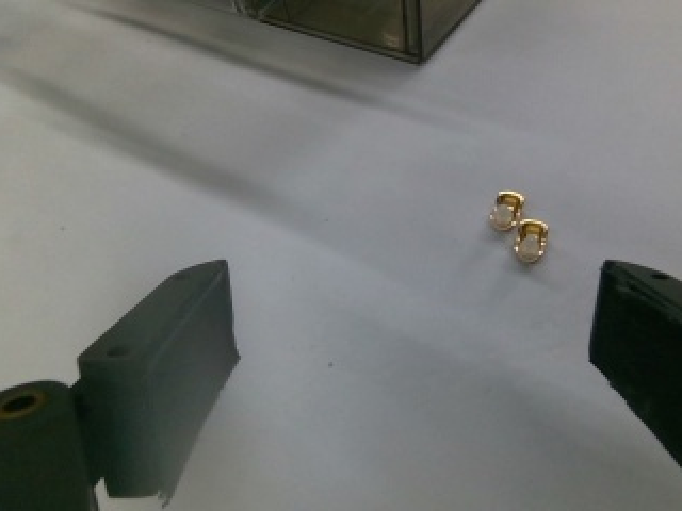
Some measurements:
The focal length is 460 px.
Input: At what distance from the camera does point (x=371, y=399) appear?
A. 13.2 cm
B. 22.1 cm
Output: A.
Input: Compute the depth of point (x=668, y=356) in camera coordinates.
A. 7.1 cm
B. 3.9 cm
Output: A.
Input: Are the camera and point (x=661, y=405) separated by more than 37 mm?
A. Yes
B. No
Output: A.
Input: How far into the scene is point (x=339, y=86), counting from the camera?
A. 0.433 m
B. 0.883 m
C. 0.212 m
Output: C.
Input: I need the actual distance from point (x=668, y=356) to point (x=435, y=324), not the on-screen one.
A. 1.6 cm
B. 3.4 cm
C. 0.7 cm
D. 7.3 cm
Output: D.
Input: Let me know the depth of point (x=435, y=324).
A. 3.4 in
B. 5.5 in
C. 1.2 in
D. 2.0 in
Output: B.
